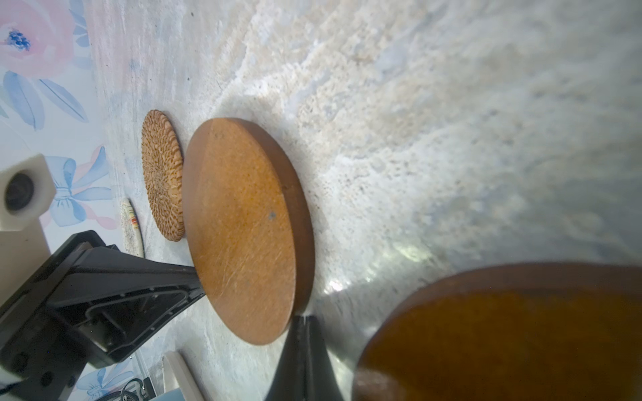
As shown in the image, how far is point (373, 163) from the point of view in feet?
0.222

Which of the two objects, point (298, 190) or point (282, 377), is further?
point (298, 190)

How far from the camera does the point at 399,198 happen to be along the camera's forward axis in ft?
0.210

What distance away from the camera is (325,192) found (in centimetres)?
8.2

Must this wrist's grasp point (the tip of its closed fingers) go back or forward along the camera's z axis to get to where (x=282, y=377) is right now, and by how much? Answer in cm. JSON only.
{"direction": "back", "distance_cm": 3.1}

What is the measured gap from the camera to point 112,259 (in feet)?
0.497

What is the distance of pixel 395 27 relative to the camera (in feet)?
0.190

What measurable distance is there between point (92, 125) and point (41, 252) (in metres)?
0.460

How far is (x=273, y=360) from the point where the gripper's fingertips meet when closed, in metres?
0.045

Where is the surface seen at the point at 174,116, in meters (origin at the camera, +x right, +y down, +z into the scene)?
(-0.097, -0.059, 0.169)

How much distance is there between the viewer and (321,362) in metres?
0.068

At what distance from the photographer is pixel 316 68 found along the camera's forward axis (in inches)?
3.01

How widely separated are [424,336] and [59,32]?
0.661 meters

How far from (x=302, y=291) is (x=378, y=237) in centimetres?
3.7

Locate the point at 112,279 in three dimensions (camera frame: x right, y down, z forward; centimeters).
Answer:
(-11.8, 4.6, 14.0)

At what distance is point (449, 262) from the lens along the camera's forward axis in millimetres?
58

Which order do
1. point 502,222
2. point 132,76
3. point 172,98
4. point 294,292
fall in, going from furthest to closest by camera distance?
point 132,76, point 172,98, point 294,292, point 502,222

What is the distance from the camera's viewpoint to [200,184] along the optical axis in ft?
0.407

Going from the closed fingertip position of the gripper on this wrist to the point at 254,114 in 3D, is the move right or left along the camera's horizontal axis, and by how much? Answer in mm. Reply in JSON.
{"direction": "left", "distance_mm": 22}

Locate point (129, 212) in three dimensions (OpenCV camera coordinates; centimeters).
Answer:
(-24.7, 1.7, 32.1)

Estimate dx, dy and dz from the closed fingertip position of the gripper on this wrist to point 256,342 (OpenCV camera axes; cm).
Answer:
(-2.1, 1.3, 1.3)

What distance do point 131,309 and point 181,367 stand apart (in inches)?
4.88

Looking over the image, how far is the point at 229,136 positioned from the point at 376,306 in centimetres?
8.6

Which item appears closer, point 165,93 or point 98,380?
point 165,93

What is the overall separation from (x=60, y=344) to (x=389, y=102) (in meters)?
0.205

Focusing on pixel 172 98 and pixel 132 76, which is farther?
pixel 132 76

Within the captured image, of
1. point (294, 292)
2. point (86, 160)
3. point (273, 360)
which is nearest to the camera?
point (294, 292)
